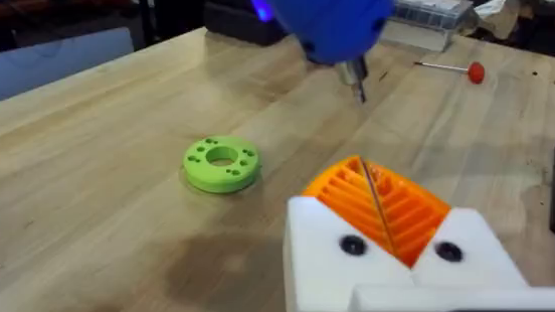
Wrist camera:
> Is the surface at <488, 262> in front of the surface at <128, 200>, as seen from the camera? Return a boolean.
True
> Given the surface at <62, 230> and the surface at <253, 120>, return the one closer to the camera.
The surface at <62, 230>.
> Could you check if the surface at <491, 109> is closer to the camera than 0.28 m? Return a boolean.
False
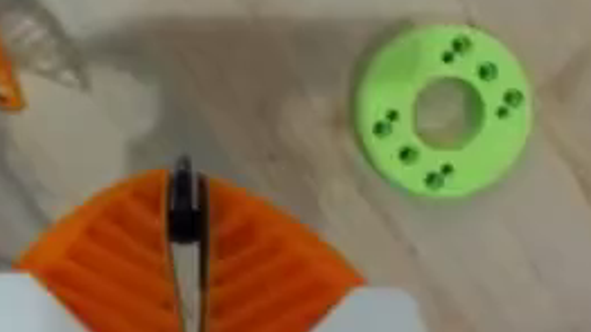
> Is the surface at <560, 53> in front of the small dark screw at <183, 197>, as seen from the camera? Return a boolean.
False
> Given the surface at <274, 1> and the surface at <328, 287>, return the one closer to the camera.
The surface at <328, 287>.
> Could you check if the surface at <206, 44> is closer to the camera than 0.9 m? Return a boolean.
True
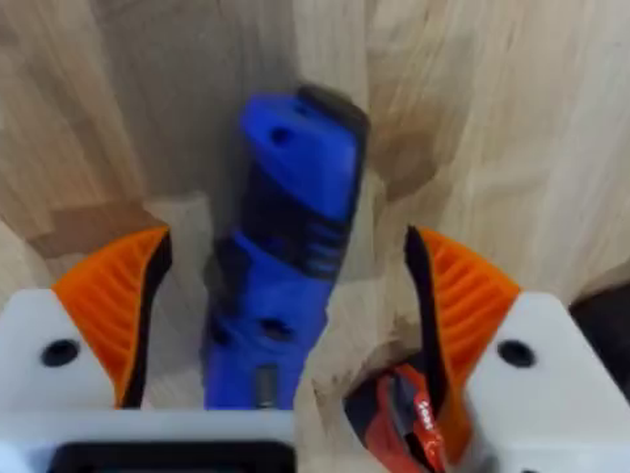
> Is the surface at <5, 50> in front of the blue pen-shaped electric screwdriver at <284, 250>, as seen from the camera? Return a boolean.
True
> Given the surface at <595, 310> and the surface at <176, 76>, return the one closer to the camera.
The surface at <176, 76>.
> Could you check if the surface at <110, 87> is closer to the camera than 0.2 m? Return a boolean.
True
